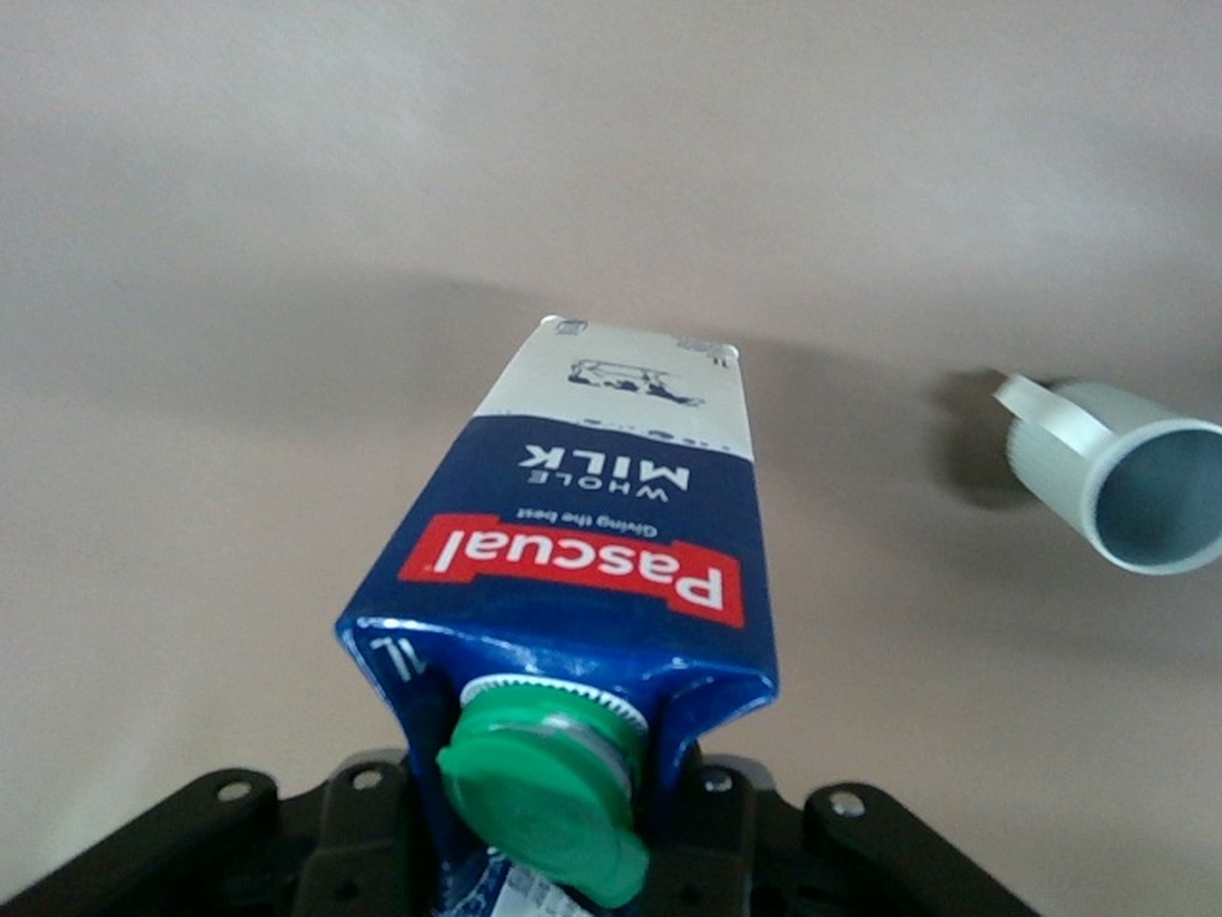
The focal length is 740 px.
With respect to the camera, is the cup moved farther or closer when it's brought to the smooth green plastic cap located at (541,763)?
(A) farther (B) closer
B

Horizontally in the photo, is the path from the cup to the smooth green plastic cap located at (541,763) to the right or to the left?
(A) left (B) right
A

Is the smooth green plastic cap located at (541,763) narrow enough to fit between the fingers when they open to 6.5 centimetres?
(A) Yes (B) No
A

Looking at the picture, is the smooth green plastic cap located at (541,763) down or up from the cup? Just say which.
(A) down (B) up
A

